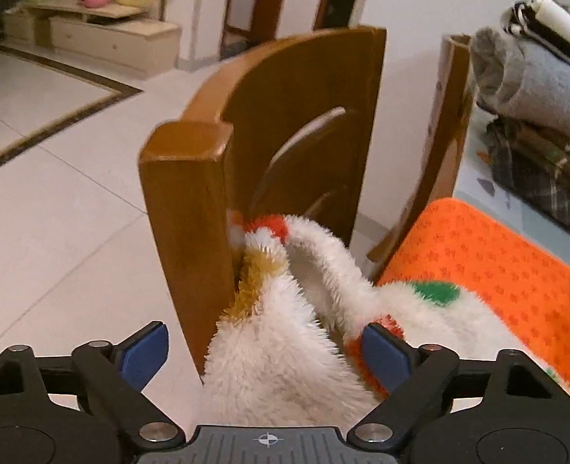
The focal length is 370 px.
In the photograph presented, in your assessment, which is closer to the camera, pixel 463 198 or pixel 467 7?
pixel 463 198

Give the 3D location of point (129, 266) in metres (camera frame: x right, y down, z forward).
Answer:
(-0.530, 0.118, 1.166)

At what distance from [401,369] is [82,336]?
1.101m

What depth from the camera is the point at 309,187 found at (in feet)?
1.341

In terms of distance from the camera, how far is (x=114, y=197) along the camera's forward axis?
1387 millimetres

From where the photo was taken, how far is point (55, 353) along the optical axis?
891 mm

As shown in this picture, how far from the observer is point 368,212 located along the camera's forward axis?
56.24 inches

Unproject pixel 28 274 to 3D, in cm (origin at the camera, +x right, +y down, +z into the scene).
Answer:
(-89.7, 14.6, 104.9)

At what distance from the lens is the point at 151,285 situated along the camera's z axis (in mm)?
1134

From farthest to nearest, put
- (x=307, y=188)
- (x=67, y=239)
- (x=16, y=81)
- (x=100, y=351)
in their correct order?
(x=16, y=81) > (x=67, y=239) > (x=307, y=188) > (x=100, y=351)

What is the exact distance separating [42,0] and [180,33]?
1598 mm

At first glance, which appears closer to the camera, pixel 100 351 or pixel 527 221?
pixel 100 351

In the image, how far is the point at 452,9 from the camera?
2.877 ft

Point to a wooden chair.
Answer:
[272, 118]

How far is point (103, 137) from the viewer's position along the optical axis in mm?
1658

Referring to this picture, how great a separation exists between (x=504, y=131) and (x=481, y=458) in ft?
1.609

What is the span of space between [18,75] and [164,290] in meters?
2.402

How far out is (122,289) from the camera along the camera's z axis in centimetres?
110.2
